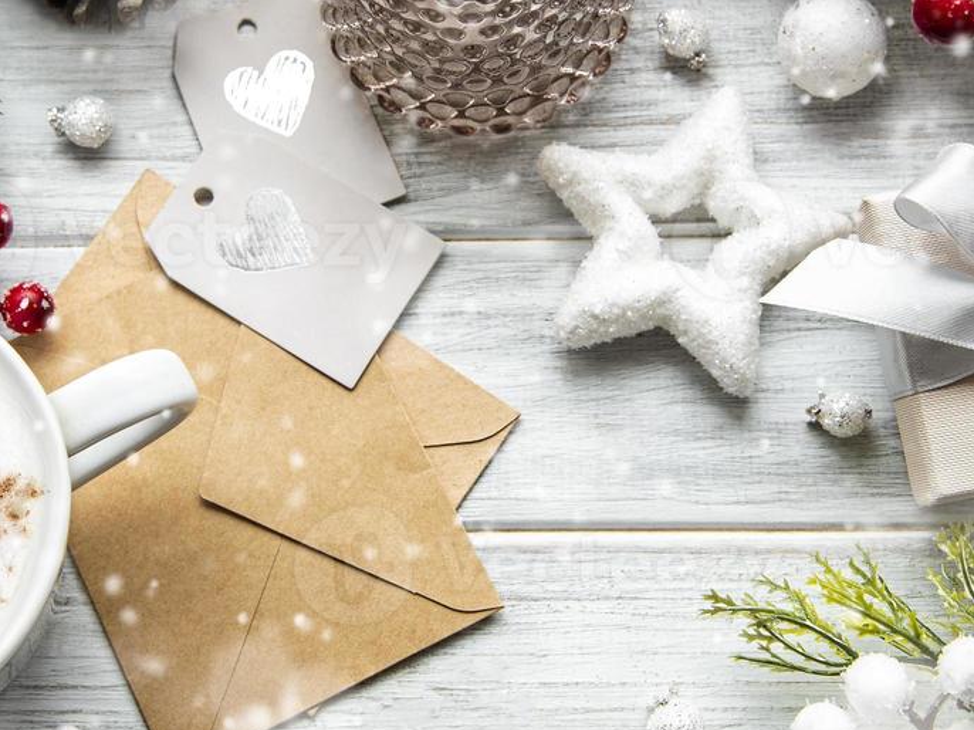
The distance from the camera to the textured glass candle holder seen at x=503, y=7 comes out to 16.5 in.
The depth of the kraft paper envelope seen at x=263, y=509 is 17.3 in.
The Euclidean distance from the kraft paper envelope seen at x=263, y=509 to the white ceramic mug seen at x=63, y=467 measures 2.7 in.
